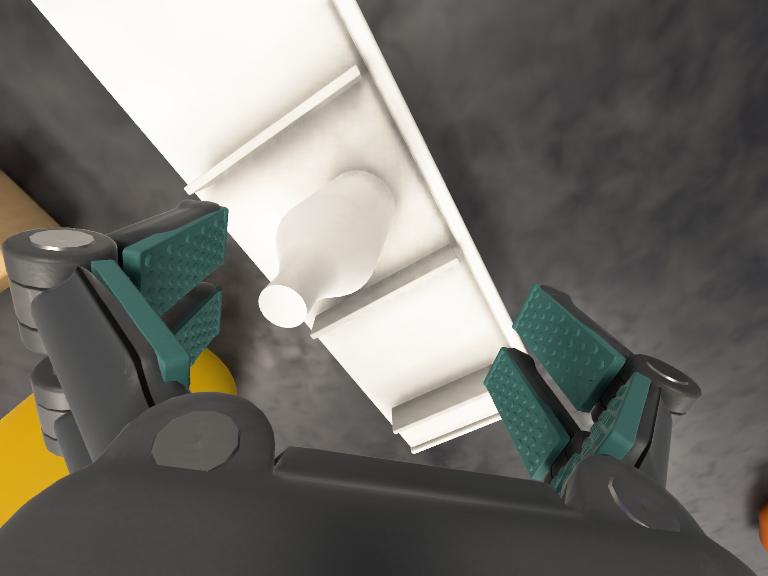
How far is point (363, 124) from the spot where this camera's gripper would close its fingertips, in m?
0.18

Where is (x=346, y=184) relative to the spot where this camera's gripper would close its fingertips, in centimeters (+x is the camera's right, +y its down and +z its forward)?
(-2.1, -7.4, 8.5)

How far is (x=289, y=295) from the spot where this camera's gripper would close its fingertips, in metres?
0.04

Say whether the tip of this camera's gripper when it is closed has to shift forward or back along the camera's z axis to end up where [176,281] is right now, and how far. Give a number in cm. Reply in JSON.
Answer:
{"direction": "back", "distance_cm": 4.2}

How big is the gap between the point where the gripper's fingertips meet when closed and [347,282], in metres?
0.05

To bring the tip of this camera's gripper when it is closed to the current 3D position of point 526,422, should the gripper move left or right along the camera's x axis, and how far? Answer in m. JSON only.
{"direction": "right", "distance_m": 0.053}

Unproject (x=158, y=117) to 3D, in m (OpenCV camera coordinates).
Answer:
(-0.166, -0.125, 0.244)

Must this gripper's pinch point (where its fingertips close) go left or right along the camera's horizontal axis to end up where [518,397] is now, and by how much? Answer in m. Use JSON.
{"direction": "right", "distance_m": 0.053}

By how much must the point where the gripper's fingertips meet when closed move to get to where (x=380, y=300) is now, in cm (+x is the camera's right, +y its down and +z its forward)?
(0.1, 0.3, 15.4)

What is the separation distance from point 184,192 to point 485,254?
0.921 feet

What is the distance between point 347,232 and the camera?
171mm

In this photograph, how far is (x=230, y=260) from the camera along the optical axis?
12.64 inches

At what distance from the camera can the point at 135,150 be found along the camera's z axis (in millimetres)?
274

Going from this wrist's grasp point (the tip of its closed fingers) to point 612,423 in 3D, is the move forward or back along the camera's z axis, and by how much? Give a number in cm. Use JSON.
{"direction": "back", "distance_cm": 6.7}

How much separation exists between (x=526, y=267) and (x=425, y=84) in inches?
7.55

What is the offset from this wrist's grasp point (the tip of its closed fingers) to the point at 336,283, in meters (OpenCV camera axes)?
(-0.020, -0.010, 0.037)

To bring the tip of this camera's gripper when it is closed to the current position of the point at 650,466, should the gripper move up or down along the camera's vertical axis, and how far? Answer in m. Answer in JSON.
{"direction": "down", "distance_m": 0.023}

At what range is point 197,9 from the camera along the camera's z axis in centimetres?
21.5

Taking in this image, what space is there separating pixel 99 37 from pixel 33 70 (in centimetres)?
7.6

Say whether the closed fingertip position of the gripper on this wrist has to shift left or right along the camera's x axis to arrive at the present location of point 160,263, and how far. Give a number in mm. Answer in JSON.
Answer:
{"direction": "left", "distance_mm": 48}
